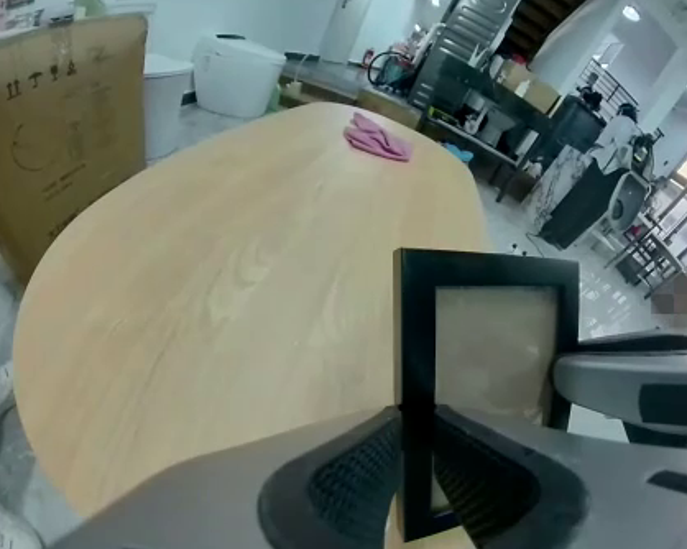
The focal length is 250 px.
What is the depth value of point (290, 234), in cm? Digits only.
26.0
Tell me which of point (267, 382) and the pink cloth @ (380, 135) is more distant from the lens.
pink cloth @ (380, 135)
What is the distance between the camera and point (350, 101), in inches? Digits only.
80.5
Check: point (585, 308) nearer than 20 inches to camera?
No.
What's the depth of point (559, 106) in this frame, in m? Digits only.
1.606
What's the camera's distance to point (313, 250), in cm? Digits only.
25.1
